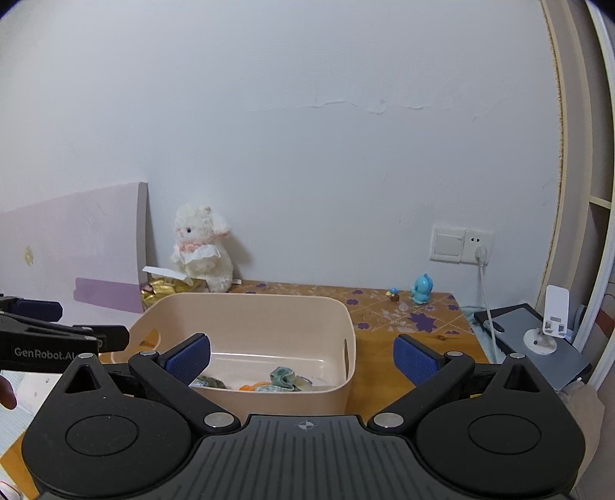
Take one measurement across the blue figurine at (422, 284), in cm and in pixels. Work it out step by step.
Actual size ≈ 7.8 cm
Endpoints: (416, 304), (426, 273)
Size in the image = √((426 − 416)² + (304 − 273)²) = 33 px
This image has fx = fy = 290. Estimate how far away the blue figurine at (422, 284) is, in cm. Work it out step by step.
Distance = focal length × actual size / size in the image = 290 × 7.8 / 33 = 68.5 cm
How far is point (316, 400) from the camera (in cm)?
26.2
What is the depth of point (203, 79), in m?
0.610
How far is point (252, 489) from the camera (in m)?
0.038
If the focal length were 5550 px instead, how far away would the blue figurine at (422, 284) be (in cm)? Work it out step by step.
Distance = focal length × actual size / size in the image = 5550 × 7.8 / 33 = 1311.8 cm
